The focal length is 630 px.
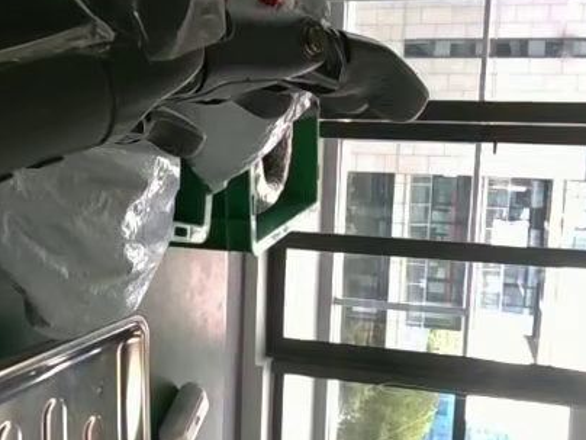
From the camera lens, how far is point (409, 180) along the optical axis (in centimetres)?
230.5

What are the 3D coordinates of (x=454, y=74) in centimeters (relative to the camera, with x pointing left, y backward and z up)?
(-57.7, -224.2, 51.5)

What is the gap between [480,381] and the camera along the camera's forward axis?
2.19 metres

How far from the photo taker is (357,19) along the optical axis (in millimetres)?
2348

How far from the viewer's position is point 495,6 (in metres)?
2.19

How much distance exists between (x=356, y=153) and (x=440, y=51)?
18.52 inches

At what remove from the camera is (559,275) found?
214.4 centimetres

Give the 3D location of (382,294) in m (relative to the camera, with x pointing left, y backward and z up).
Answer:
(-0.334, -2.339, -0.278)

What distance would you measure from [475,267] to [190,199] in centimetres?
186.9

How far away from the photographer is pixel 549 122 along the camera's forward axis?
210.3 centimetres

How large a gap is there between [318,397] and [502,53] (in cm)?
145.4

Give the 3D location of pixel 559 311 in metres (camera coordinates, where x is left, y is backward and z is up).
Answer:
(-0.926, -2.148, -0.319)

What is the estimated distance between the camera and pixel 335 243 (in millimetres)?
2374

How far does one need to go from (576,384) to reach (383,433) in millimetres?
734

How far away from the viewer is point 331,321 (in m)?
2.40

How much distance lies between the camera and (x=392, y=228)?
7.632ft
